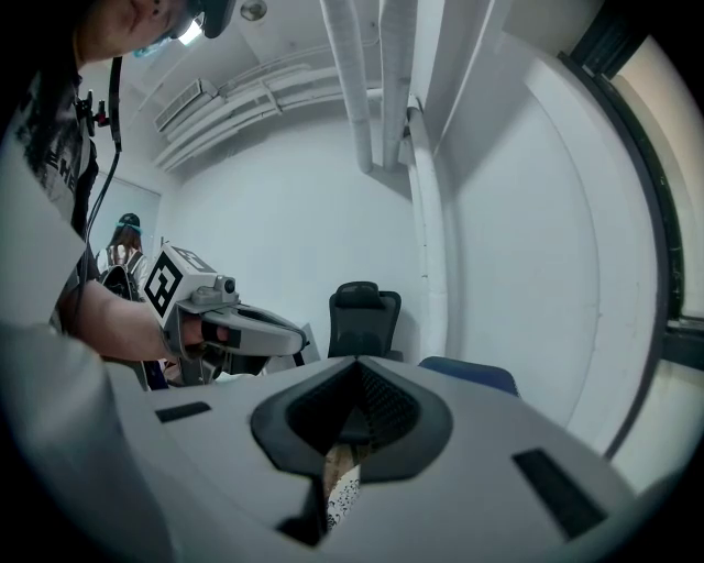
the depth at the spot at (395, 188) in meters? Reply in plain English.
About 0.842 m.
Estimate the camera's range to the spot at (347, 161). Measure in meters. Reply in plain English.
I'd estimate 0.871 m.
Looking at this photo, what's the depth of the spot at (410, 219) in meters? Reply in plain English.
Looks like 0.839 m.
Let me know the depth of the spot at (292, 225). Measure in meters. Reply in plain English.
Looks like 0.920 m.
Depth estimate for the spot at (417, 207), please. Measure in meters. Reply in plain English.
The spot at (417, 207) sits about 0.820 m away.
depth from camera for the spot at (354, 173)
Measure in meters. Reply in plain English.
The camera is 0.868 m from the spot at (354, 173).
